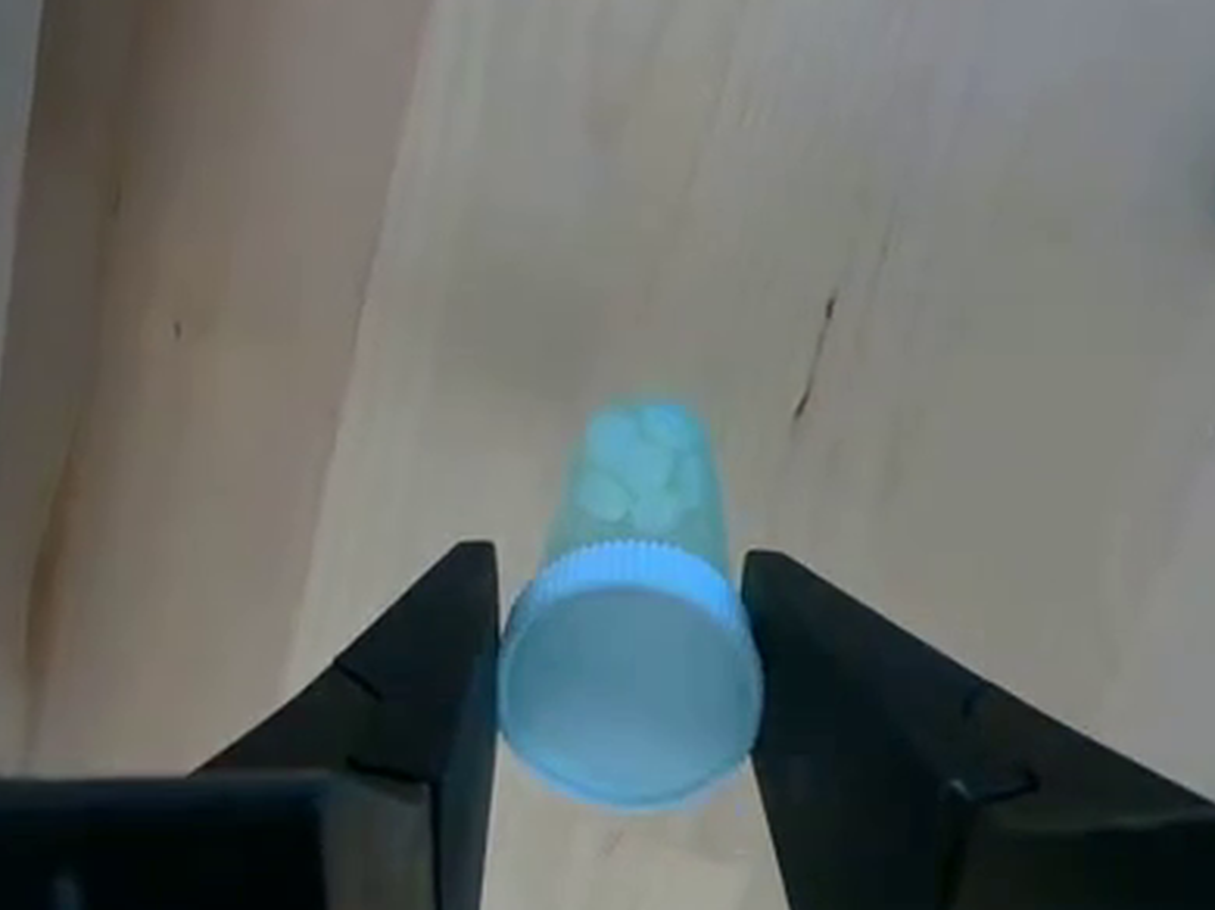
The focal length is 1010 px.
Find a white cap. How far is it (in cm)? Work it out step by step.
Pixel: (630, 680)
Edges: (630, 540), (630, 808)
Size in the image = 808 − 540 = 268 px
Physical size ≈ 2.6 cm
Distance = focal length × physical size ÷ size in the image = 1010 × 2.6 ÷ 268 = 9.8 cm
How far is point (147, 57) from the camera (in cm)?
16.6
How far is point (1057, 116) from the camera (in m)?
0.152
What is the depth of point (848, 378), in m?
0.166
